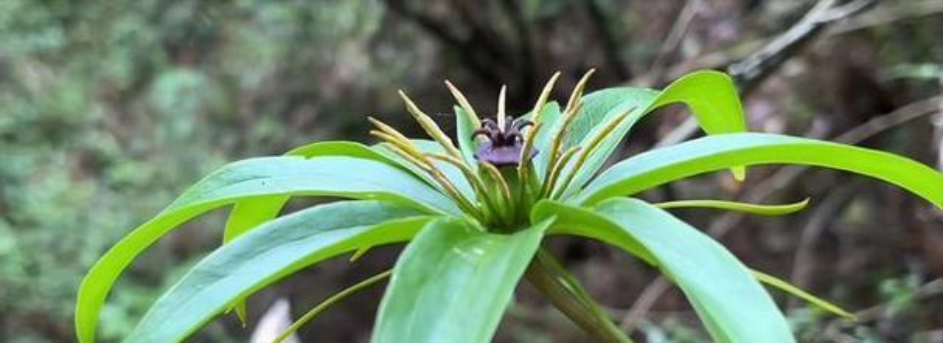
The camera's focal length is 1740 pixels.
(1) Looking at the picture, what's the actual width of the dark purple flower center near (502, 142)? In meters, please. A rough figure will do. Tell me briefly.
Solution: I'd say 0.01 metres.
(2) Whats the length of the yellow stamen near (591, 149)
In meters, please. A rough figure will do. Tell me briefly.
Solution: Somewhere around 0.02 metres.
